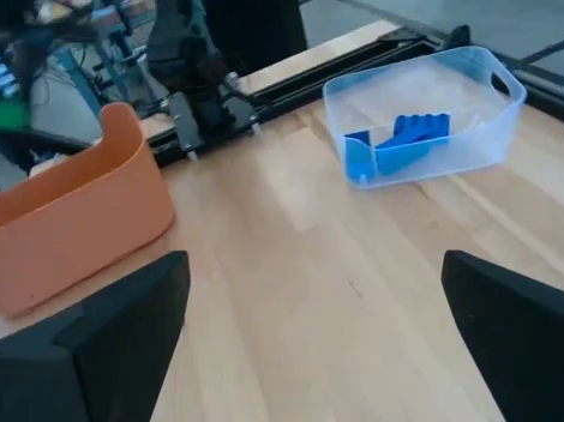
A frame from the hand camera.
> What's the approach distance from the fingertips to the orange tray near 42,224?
Roughly 9.8 inches.
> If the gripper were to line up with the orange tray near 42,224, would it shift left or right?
Left.
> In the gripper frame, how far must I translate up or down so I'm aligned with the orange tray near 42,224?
Down by 3.7 inches.
